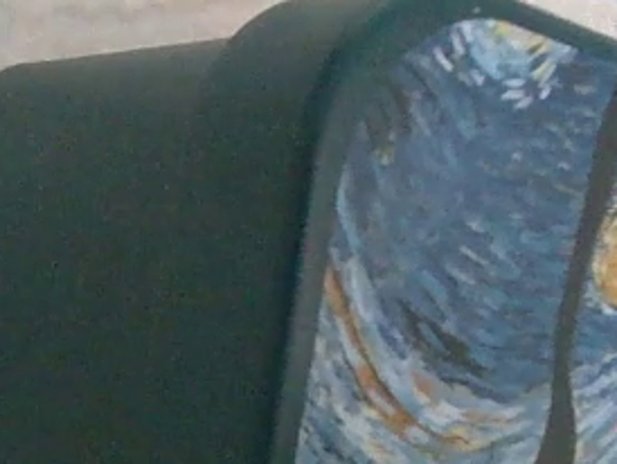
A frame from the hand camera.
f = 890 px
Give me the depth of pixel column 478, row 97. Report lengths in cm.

7.4

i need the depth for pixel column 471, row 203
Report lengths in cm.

7.5

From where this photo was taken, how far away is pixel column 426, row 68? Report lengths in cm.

7.0

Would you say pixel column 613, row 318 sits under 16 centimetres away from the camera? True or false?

true

